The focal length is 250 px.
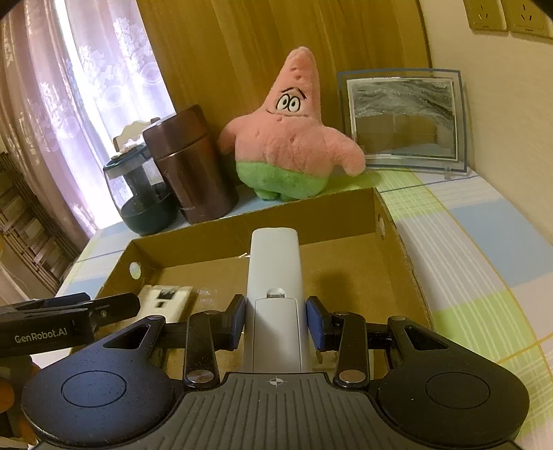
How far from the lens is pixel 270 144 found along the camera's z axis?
1.122ft

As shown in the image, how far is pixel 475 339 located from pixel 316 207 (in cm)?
22.1

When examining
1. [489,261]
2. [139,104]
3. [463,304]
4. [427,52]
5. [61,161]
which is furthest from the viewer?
[61,161]

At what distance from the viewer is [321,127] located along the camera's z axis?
35.6 cm

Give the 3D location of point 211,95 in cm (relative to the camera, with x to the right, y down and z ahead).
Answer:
(-11.7, -25.9, 40.6)

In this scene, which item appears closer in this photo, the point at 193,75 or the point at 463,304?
the point at 463,304

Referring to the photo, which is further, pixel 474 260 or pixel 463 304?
pixel 474 260

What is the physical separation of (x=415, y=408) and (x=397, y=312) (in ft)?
0.654

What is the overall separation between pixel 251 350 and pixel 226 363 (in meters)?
0.108

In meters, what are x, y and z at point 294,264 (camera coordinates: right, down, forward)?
(0.011, 0.015, 0.155)

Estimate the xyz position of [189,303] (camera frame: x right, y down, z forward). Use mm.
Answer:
(-107, 78, 300)

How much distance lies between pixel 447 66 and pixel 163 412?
550 millimetres

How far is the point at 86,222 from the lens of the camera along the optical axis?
1509 mm

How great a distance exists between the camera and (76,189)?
1.343 meters

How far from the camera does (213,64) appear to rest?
36.9cm

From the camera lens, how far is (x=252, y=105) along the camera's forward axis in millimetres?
420

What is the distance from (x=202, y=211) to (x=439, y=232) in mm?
368

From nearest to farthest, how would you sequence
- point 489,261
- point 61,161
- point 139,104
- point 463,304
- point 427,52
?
point 463,304 < point 489,261 < point 427,52 < point 139,104 < point 61,161

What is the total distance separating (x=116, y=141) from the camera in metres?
1.071

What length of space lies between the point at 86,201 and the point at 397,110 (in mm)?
1827

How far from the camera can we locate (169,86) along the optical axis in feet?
1.274

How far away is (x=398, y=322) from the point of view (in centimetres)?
8.4

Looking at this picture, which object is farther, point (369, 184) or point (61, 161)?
point (61, 161)
